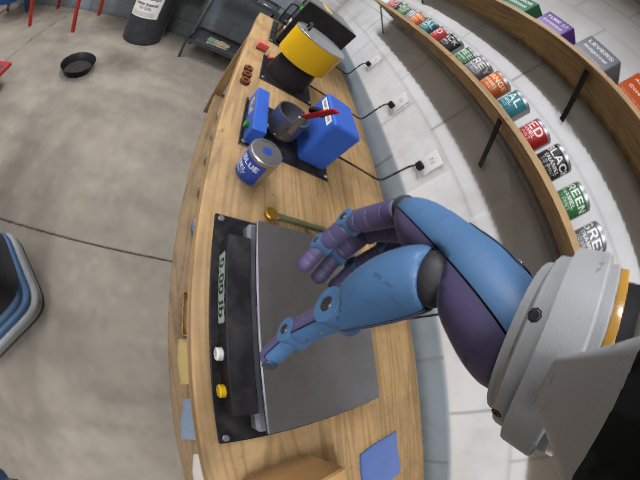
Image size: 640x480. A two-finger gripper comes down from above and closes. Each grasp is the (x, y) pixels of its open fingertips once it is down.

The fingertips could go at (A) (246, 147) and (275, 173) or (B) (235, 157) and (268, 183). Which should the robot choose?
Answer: A

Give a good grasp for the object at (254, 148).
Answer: [[244, 147], [275, 173]]

